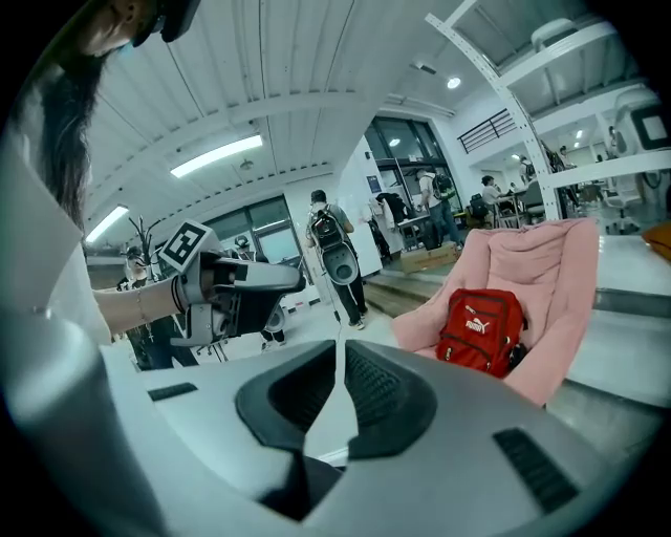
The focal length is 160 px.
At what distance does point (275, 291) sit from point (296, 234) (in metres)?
3.45

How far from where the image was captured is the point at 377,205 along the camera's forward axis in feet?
10.94

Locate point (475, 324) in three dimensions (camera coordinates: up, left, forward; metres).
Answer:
(-0.220, -0.496, 0.456)

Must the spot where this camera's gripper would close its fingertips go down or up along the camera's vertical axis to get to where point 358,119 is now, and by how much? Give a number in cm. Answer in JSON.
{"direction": "up", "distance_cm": 216.2}

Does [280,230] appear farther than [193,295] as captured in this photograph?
Yes

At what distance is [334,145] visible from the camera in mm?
2591

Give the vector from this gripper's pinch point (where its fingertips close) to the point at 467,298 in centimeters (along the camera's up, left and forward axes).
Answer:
(-8.8, -53.6, 44.4)

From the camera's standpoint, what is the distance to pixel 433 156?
4.28m

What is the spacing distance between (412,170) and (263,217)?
4409 mm

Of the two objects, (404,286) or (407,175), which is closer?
(404,286)

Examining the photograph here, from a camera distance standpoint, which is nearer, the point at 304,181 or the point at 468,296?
the point at 468,296

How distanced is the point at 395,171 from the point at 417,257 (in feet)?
10.69

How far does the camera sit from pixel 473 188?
422.6 centimetres

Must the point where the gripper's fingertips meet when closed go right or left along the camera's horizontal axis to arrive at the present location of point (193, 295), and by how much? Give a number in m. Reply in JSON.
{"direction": "left", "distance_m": 0.157}

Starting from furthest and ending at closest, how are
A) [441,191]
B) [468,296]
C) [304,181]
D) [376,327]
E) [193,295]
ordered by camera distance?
[304,181] → [441,191] → [376,327] → [468,296] → [193,295]

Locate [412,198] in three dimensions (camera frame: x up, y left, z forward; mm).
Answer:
(1881, -2073, 4120)

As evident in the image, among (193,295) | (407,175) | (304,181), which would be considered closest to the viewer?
(193,295)

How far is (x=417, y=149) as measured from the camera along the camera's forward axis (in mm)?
4194

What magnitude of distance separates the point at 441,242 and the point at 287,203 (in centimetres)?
304.1

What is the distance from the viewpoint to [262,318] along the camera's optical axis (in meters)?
0.20

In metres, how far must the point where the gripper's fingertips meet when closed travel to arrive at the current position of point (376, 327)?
1.79

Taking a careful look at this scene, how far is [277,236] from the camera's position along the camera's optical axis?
3.43 m

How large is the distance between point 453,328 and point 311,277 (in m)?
2.81

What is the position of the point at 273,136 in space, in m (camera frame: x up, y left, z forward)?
(1.879, 0.984, 1.861)

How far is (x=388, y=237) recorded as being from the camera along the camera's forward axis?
3458mm

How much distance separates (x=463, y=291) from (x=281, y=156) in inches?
126.92

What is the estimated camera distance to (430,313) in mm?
637
